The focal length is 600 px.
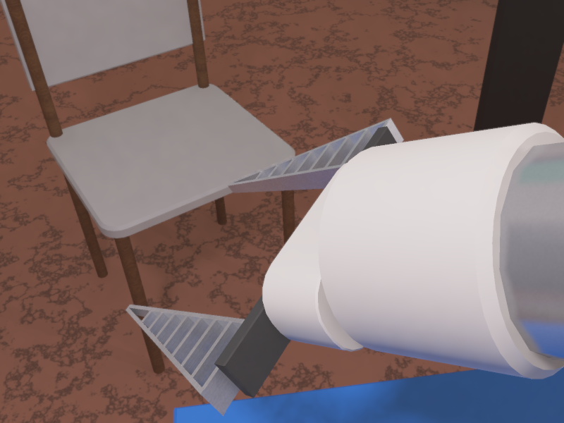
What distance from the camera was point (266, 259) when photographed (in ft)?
5.568

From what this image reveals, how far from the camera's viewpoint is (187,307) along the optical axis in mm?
1575

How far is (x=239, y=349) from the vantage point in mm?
210

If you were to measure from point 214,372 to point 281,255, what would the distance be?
4.8cm

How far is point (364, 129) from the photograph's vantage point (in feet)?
0.942

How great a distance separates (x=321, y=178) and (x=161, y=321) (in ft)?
0.325

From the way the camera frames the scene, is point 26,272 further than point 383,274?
Yes

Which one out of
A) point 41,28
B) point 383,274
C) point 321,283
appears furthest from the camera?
point 41,28

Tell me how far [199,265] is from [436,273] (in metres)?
1.561

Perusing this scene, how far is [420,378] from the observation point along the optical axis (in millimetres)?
352

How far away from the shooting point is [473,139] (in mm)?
173

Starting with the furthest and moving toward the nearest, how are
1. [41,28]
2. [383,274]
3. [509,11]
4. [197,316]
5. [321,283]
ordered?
[509,11]
[41,28]
[197,316]
[321,283]
[383,274]

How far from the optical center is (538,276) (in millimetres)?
146

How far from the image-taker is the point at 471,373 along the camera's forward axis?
35.3cm

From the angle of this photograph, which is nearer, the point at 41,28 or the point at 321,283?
the point at 321,283

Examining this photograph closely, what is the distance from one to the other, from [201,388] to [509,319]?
0.350ft

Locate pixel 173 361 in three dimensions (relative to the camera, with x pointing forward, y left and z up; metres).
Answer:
(0.233, 0.042, -0.058)

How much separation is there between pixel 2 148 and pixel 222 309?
1172mm

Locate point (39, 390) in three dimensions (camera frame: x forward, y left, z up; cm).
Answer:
(139.8, 56.3, -41.4)

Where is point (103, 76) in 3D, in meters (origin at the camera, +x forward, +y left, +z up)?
(2.598, 0.770, 0.582)

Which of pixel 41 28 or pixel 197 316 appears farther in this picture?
pixel 41 28

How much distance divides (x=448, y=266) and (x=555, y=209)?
0.029m

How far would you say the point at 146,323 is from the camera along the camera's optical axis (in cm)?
27.8
